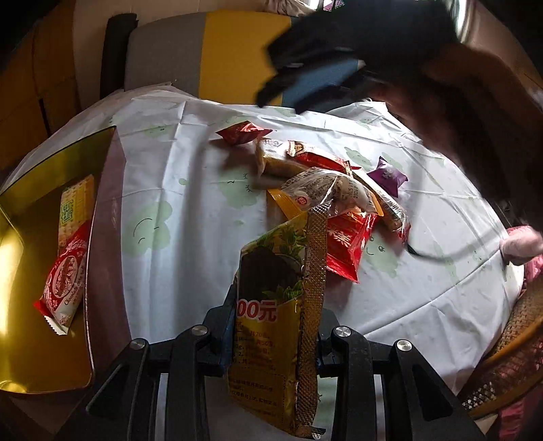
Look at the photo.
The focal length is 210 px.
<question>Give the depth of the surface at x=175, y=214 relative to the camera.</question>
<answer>7 inches or so.</answer>
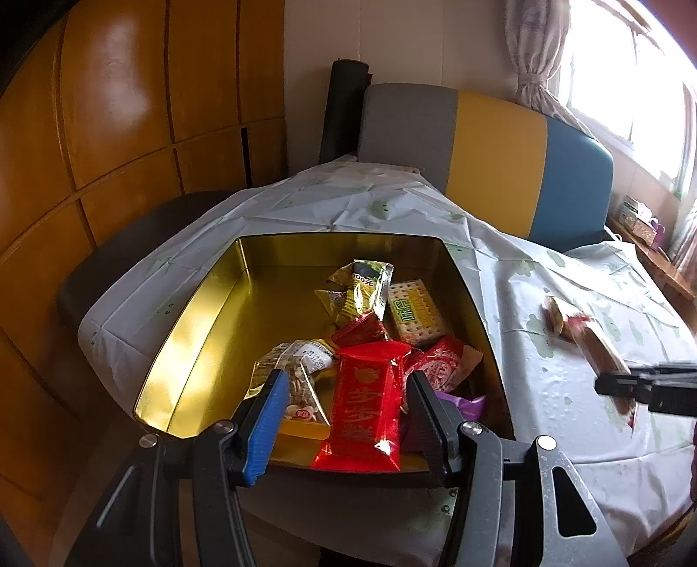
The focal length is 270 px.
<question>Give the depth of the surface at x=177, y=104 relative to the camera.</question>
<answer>22 inches or so.</answer>
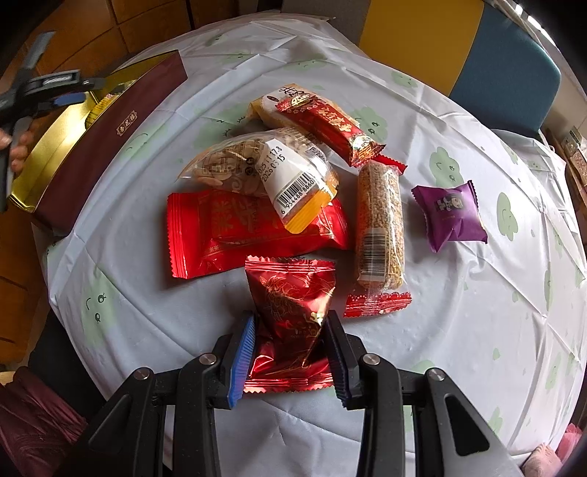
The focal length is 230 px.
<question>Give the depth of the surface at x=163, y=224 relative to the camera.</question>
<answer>6 inches or so.</answer>
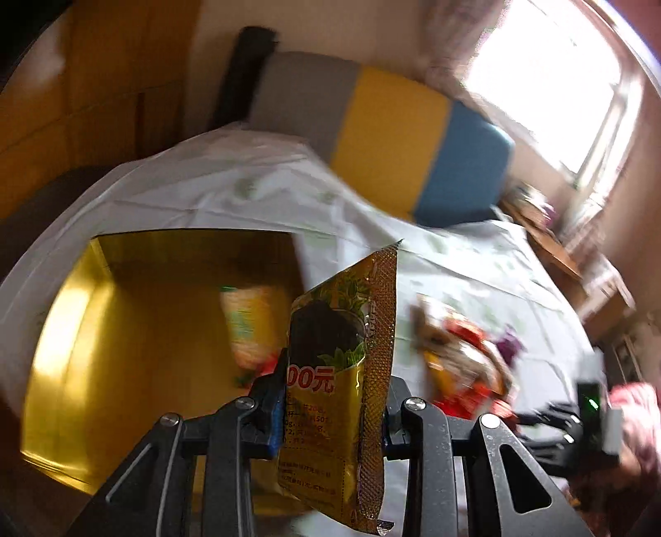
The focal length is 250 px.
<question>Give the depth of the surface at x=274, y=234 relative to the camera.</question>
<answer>12 inches or so.</answer>
